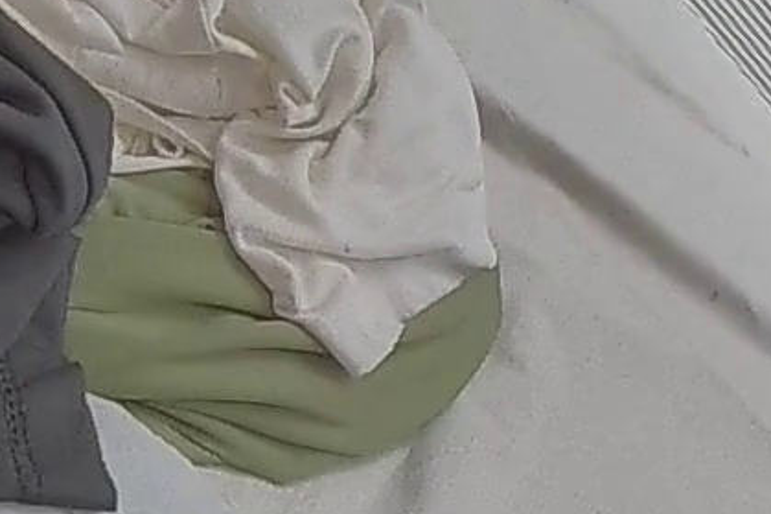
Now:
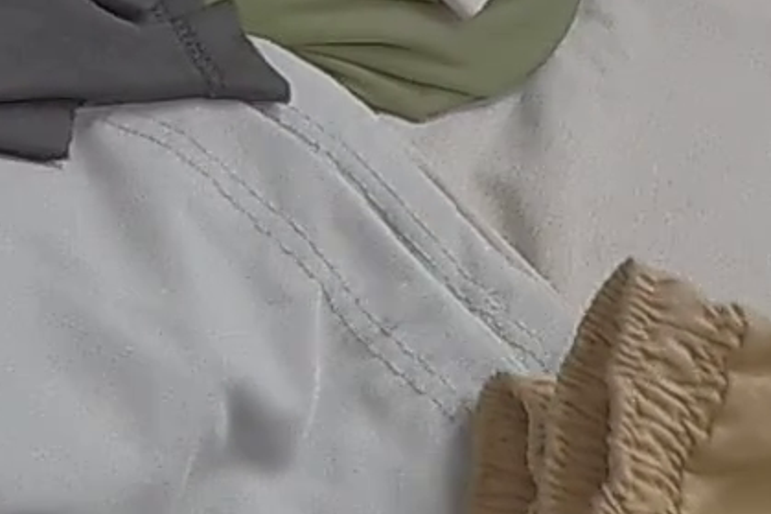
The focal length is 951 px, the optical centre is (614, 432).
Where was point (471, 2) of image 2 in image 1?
[365, 359]
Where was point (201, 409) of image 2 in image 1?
out of view
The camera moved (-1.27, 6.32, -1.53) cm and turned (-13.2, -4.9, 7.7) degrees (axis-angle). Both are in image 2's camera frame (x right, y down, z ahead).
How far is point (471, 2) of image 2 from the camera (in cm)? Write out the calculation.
Match in image 1: (365, 359)
Lens distortion: too large to triangulate
Depth by eye ~ 29.9 cm
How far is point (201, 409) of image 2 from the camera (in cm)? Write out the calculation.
Match in image 1: out of view, so can't triangulate
Depth by eye ~ 17.1 cm
